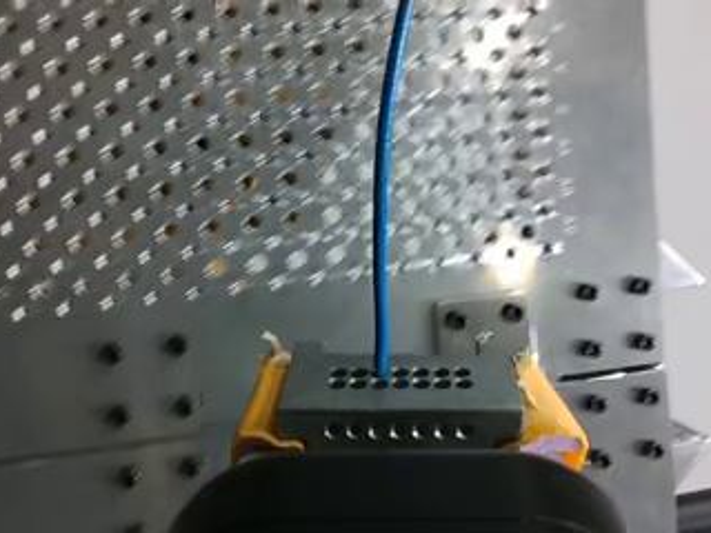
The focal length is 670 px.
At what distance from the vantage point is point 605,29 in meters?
0.344

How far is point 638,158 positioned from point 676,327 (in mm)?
107

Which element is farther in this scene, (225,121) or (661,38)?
(661,38)

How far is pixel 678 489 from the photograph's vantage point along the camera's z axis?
15.84 inches

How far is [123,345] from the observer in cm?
33.0

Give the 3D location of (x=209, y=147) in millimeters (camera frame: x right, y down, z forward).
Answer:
(-70, -57, 330)

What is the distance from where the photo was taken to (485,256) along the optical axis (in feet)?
1.131

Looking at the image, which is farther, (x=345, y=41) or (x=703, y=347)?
(x=703, y=347)

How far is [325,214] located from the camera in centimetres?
33.6

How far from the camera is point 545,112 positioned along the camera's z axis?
34.4cm

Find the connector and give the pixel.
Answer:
(401, 398)

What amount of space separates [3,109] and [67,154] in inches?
1.30

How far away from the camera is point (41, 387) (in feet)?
1.076

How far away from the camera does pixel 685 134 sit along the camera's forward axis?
1.250ft

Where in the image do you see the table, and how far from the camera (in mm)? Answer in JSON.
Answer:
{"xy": [83, 156], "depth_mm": 324}

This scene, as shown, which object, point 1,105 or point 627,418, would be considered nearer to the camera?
point 1,105

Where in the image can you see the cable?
[385, 167]

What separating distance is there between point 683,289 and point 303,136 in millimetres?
235

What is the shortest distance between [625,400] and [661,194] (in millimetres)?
121

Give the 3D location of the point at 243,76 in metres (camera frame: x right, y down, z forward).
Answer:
(-0.054, -0.091, 0.329)
